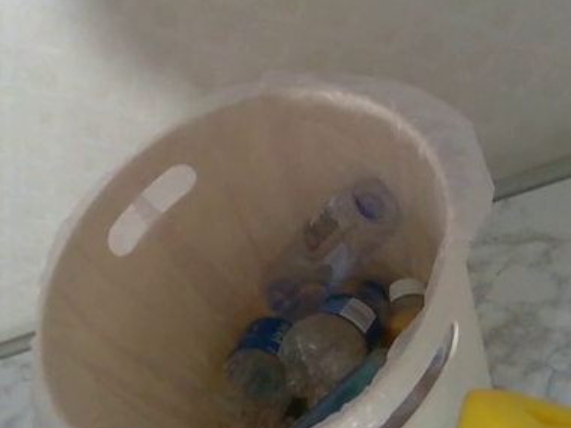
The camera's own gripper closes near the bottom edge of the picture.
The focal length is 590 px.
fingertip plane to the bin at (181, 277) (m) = 0.349
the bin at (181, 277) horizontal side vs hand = left
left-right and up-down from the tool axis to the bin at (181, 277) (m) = 0.028 left, 0.199 down
